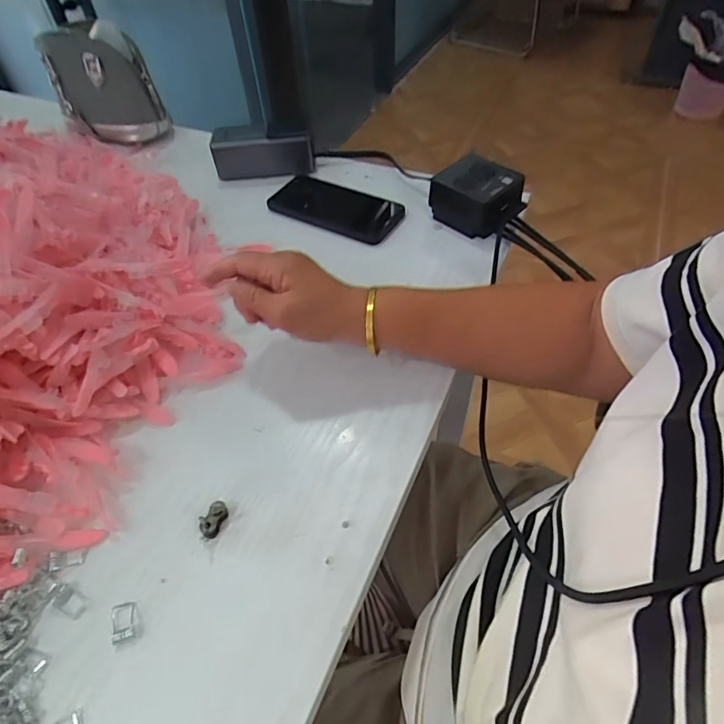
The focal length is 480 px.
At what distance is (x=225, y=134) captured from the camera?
0.603 m

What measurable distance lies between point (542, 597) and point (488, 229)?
1.250 ft

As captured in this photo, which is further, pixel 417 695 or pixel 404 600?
pixel 404 600

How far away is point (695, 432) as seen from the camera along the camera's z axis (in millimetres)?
226

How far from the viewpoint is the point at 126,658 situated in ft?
0.955

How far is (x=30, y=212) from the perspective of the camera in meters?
0.427

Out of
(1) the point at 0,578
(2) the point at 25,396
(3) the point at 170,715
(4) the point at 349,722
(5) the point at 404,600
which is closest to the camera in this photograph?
(3) the point at 170,715

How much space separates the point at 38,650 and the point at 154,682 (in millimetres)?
78

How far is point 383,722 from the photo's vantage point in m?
0.391

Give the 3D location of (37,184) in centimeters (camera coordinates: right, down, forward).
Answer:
(-32.3, -17.7, 47.0)

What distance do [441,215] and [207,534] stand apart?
397mm

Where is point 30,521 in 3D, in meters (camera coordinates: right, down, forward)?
(-0.228, 0.110, 0.329)

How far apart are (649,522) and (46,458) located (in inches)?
15.31

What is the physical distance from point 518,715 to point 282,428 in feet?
0.782

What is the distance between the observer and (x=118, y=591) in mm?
315

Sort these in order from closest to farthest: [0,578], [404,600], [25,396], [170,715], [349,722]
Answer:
1. [170,715]
2. [0,578]
3. [25,396]
4. [349,722]
5. [404,600]

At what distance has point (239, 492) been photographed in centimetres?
35.5

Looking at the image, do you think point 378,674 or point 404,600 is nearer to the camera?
point 378,674

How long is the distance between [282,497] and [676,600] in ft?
0.793

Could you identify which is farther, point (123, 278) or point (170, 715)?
point (123, 278)

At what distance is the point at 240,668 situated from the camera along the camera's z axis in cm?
28.7

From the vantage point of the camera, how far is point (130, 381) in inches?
15.80

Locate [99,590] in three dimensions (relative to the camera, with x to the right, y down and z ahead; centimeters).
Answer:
(-17.3, 15.0, 31.6)
